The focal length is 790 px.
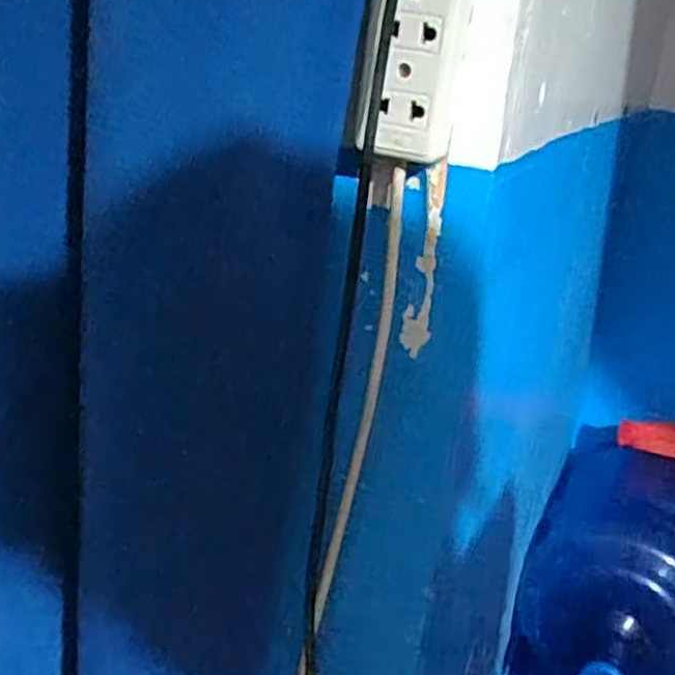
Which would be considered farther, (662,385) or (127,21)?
(662,385)

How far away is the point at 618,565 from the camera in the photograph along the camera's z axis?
1018mm

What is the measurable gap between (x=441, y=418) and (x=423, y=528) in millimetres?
171

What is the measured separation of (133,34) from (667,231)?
717 millimetres

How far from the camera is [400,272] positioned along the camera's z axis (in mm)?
412

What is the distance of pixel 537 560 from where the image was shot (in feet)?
3.51

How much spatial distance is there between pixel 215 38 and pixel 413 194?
0.16 meters

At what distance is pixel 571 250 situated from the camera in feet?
2.94

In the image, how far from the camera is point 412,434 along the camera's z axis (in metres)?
1.04

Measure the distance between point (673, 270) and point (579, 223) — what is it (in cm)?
23.2

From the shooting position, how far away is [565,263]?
0.92 metres

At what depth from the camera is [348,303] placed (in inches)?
16.95

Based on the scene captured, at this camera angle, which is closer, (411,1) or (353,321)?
(411,1)

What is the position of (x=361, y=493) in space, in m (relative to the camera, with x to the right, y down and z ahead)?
(0.032, 0.209, 1.075)

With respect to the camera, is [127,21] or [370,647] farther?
[370,647]

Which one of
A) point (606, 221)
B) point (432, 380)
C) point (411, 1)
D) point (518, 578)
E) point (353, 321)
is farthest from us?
point (518, 578)

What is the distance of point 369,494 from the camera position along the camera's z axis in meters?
1.08

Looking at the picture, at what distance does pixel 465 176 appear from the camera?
15.49 inches

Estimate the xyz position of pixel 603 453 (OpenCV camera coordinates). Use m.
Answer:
(0.405, 0.176, 1.201)

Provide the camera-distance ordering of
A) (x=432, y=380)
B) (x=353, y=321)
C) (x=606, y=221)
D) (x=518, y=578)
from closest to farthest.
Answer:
(x=353, y=321), (x=606, y=221), (x=432, y=380), (x=518, y=578)

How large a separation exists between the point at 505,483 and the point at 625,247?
0.36 m

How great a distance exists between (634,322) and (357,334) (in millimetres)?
734

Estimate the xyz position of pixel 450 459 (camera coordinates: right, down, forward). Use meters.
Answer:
(0.152, 0.164, 1.067)
